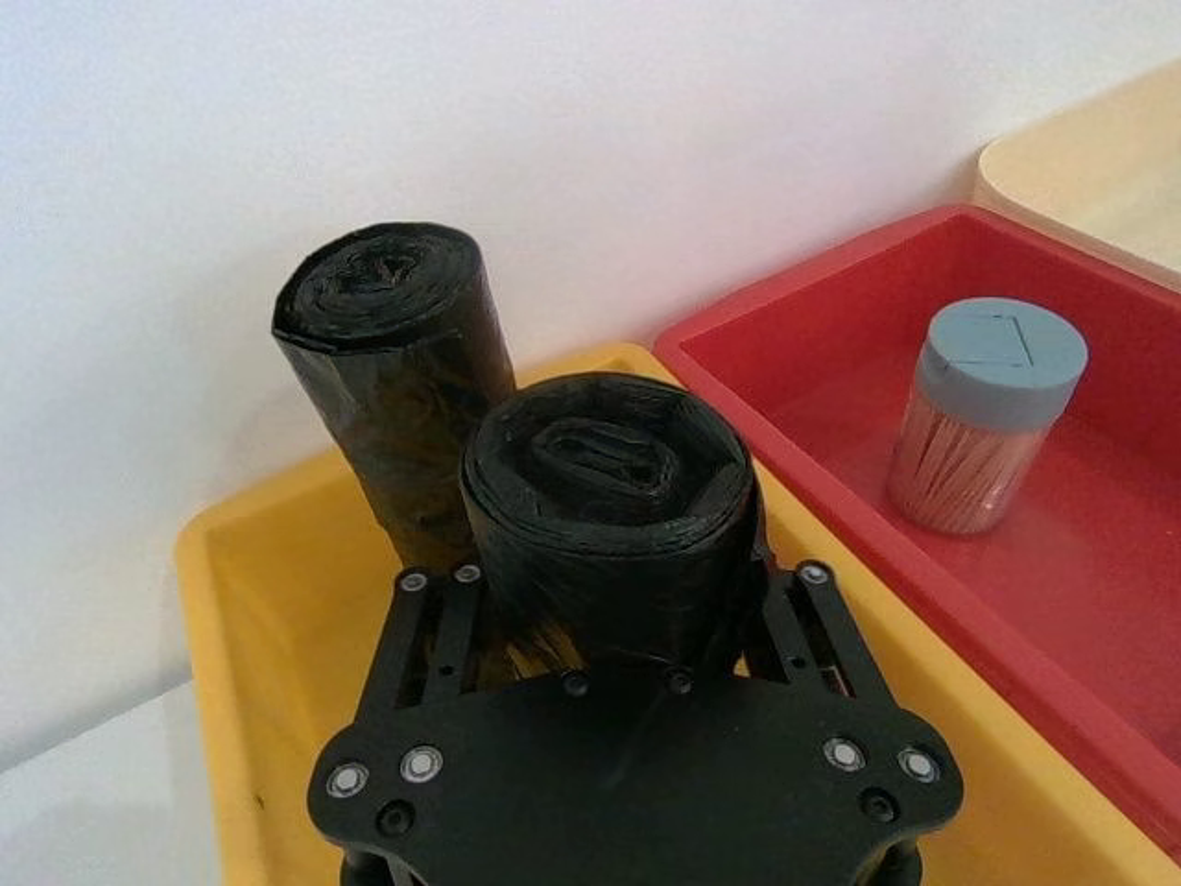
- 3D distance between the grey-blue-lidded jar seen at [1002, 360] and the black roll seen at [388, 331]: 8.2 inches
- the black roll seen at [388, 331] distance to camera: 5.7 inches
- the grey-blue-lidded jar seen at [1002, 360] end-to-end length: 3.7 inches
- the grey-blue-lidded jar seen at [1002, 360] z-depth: 9.7 inches
